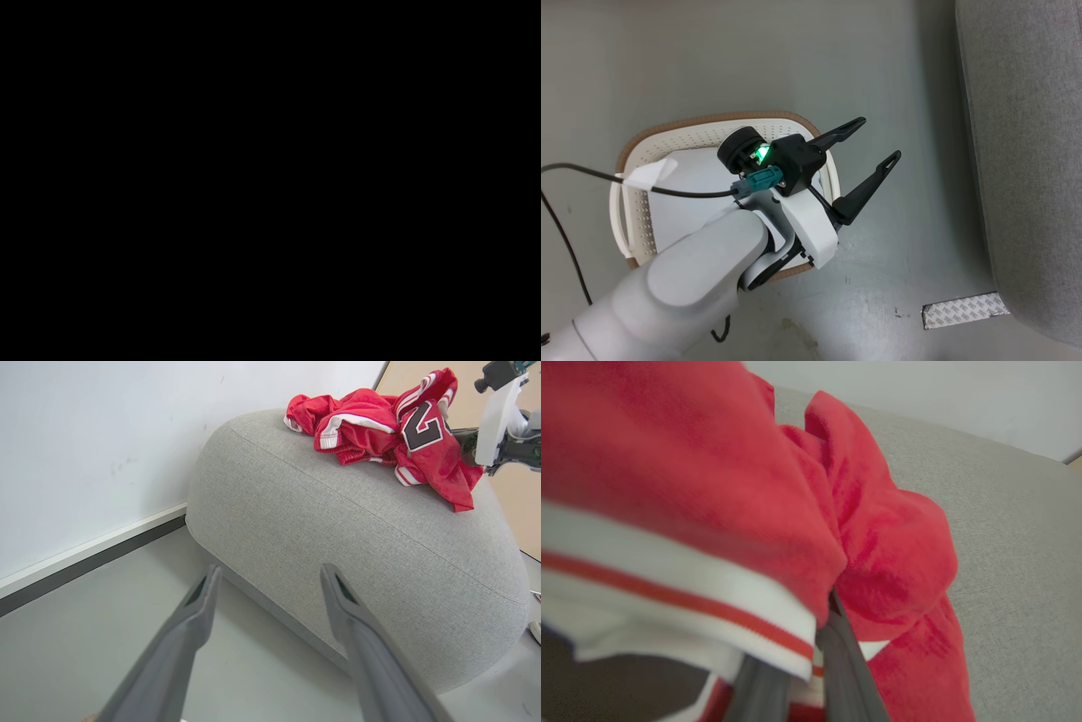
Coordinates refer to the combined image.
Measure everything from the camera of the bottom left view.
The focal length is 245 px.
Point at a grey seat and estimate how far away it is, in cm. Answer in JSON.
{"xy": [345, 526], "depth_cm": 32.4}
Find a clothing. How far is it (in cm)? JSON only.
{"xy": [380, 426], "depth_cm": 30.5}
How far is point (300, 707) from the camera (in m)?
0.422
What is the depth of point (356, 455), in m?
0.335
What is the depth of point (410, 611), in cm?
31.0
